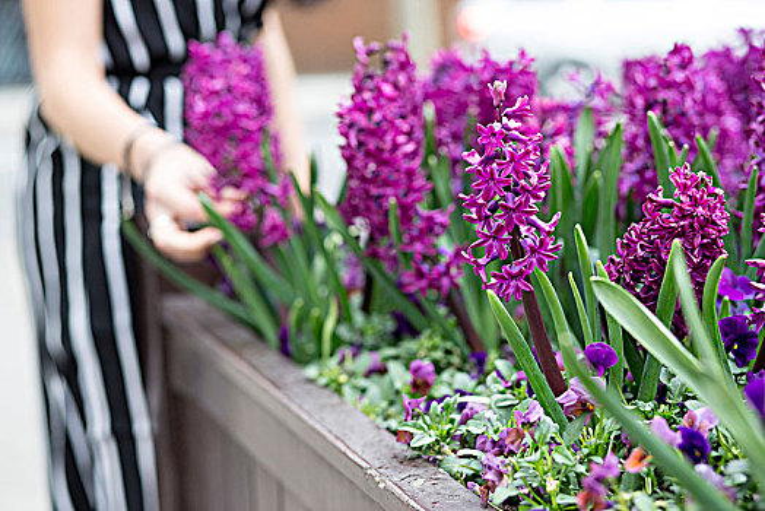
[INFO] distance camera to the small leaf at pixel [666, 320]: 1.25 metres.
[INFO] sensor-to-flower stem at pixel [537, 327] distance: 1.30 metres.
[INFO] measured distance the flower stem at pixel [537, 327] to the small leaf at pixel [666, 320]: 0.11 metres.
[INFO] nearer to lens (the beaded bracelet at pixel [132, 143] / the hyacinth bloom spike at pixel [513, 216]): The hyacinth bloom spike.
[INFO] the beaded bracelet at pixel [132, 143] → the hyacinth bloom spike at pixel [513, 216] length: 0.65 metres.
